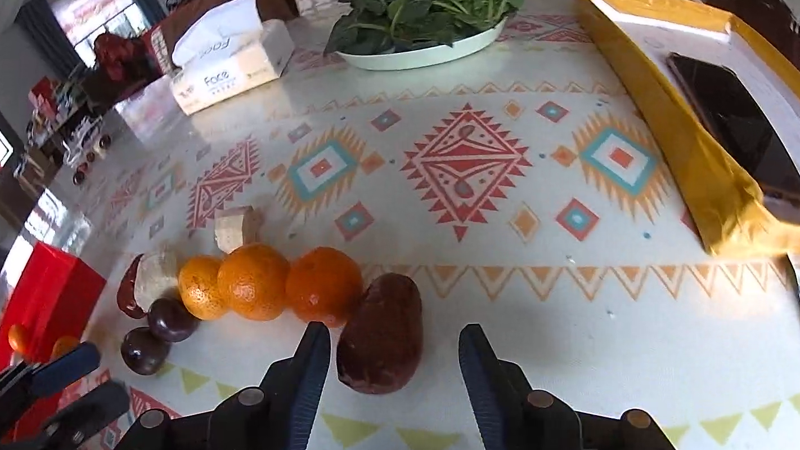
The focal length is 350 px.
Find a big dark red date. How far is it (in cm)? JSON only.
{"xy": [381, 340], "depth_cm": 11.1}
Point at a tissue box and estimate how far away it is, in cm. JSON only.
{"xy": [229, 67], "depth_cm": 31.4}
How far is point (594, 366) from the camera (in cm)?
10.9
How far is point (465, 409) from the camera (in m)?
0.12
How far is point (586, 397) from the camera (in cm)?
10.3
